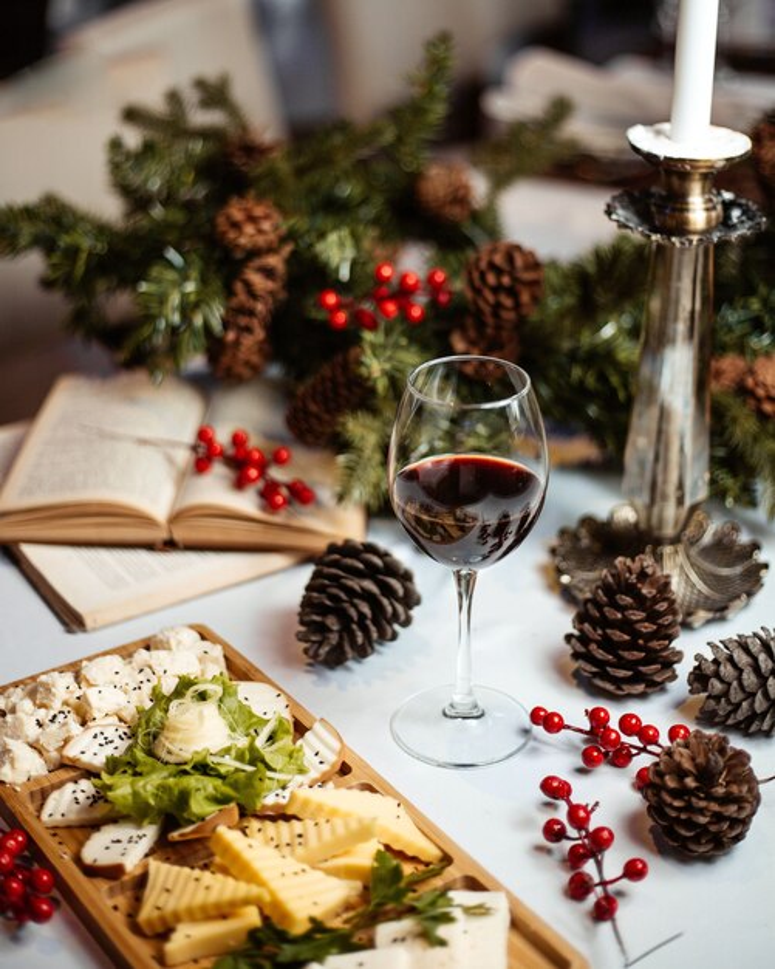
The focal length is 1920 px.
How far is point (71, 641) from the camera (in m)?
1.142
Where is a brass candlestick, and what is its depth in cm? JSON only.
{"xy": [673, 389], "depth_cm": 112.9}
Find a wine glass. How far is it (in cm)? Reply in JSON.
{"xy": [466, 530], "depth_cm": 98.5}
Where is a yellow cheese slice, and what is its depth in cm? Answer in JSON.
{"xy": [367, 807], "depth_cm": 94.3}
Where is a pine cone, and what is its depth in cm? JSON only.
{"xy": [628, 630], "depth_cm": 106.3}
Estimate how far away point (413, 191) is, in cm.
147.5
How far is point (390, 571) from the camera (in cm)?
111.1
